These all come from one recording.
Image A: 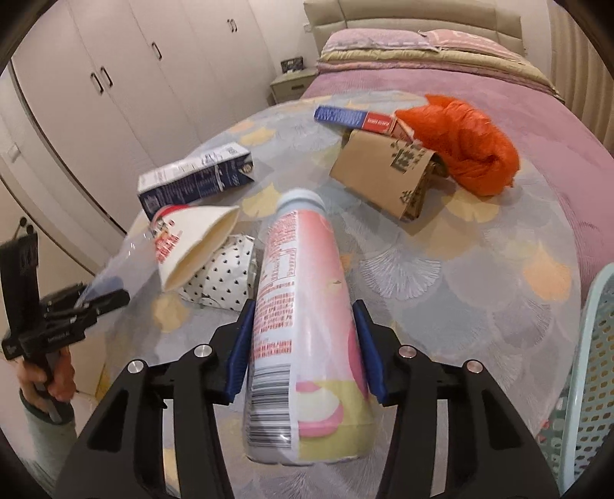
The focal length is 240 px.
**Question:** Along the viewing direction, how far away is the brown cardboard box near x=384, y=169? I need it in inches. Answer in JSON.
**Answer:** {"estimate_in": 6.4}

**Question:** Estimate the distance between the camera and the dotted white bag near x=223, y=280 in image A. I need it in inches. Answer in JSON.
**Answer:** {"estimate_in": 6.8}

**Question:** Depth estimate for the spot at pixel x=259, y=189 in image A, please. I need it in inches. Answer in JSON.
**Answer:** {"estimate_in": 9.8}

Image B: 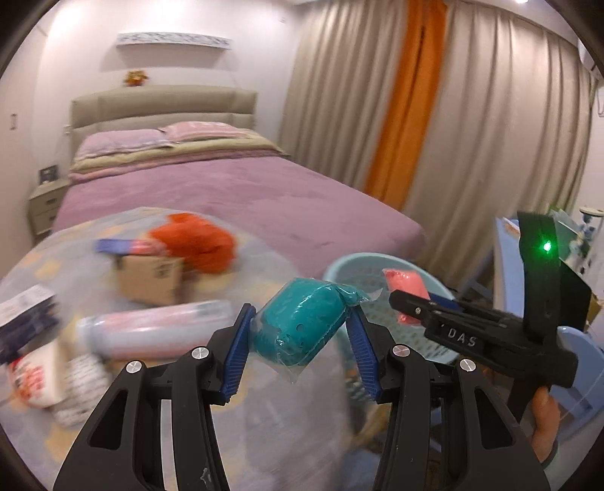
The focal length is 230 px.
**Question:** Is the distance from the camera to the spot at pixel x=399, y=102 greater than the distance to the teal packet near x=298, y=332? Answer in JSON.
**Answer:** {"estimate": true}

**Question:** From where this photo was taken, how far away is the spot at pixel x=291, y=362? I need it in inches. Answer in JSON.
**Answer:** {"estimate_in": 3.6}

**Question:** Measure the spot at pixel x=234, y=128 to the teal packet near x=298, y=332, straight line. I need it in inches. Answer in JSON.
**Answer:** {"estimate_in": 81.6}

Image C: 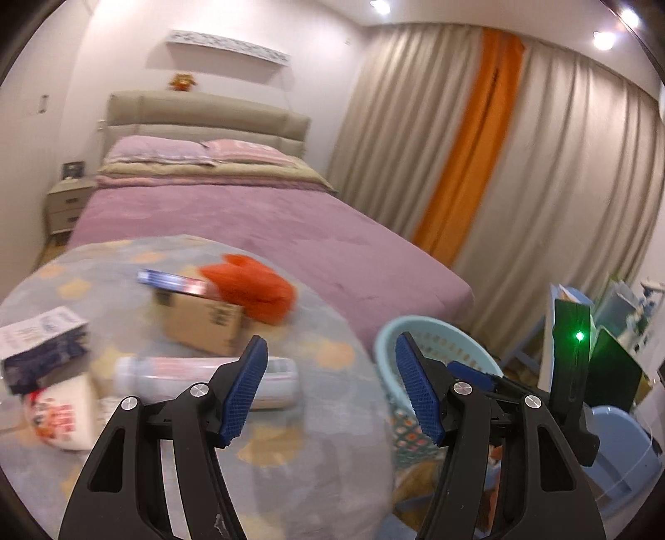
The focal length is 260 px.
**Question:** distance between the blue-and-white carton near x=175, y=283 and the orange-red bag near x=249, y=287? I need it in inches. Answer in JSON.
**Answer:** {"estimate_in": 3.6}

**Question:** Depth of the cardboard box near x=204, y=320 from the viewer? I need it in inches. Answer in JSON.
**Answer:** {"estimate_in": 9.6}

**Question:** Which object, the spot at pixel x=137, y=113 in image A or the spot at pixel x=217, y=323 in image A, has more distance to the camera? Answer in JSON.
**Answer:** {"estimate": "spot at pixel x=137, y=113 in image A"}

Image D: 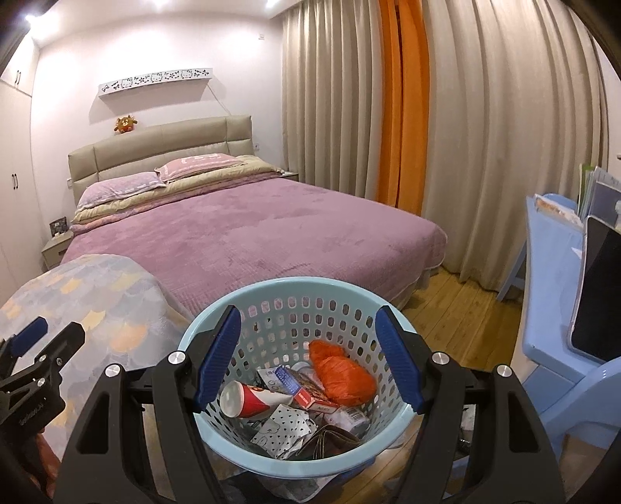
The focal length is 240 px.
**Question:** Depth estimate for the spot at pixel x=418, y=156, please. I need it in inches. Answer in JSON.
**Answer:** {"estimate_in": 59.7}

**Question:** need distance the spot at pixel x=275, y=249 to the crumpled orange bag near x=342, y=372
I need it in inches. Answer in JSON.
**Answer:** {"estimate_in": 22.0}

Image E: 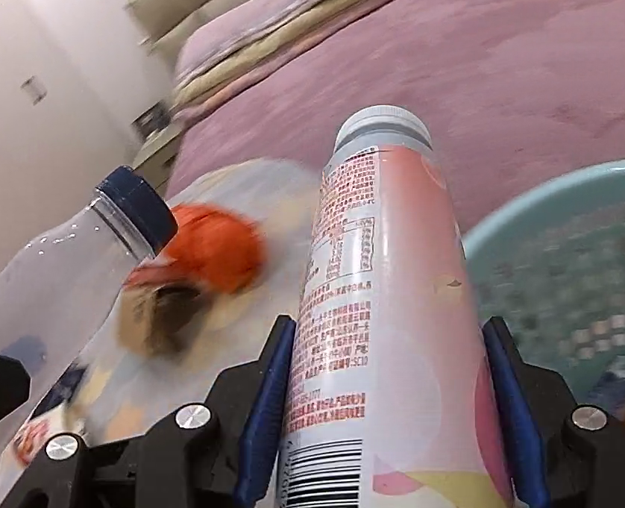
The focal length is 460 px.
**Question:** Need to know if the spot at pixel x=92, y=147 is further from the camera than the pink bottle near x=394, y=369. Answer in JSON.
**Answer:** {"estimate": true}

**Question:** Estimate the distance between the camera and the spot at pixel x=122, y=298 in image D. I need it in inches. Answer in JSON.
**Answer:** {"estimate_in": 10.5}

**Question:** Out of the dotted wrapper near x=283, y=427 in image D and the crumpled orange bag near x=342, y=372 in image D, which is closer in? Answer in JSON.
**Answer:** {"estimate": "dotted wrapper"}

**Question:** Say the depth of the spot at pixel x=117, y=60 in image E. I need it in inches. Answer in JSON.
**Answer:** {"estimate_in": 90.1}

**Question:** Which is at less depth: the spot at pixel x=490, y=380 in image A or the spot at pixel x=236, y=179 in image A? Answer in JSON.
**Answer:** {"estimate": "spot at pixel x=490, y=380 in image A"}

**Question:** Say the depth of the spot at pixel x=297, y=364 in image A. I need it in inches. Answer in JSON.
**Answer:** {"estimate_in": 3.0}

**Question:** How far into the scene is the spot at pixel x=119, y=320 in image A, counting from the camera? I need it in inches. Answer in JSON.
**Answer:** {"estimate_in": 8.4}

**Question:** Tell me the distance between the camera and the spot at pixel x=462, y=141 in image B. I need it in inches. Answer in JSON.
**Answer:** {"estimate_in": 52.0}

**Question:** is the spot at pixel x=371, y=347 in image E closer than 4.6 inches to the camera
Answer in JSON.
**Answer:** {"estimate": true}

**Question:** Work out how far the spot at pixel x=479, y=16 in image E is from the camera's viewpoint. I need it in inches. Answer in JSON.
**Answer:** {"estimate_in": 38.2}

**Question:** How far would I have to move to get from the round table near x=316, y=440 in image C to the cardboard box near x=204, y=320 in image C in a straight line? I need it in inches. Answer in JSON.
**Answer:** {"estimate_in": 6.6}

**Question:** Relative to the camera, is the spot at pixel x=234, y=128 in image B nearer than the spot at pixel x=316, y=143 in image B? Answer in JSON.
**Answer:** {"estimate": true}

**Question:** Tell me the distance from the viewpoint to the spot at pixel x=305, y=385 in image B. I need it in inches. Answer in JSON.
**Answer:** {"estimate_in": 8.1}

